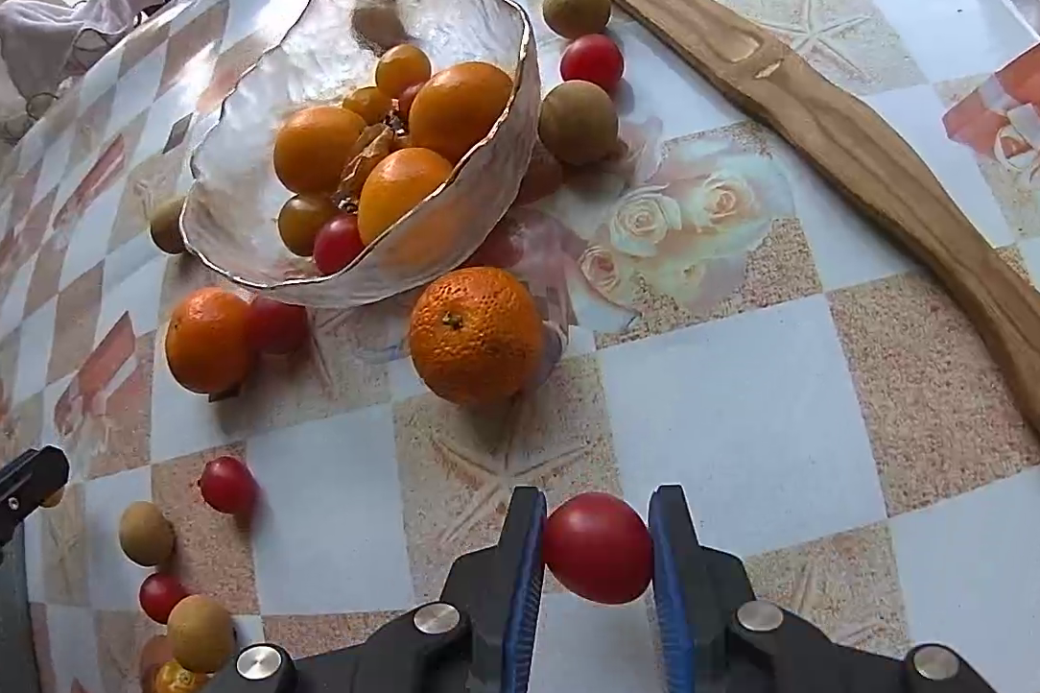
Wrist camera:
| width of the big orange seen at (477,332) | 35 millimeters |
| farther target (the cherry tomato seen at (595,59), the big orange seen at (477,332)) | the cherry tomato |
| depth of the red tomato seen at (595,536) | 105 millimeters |
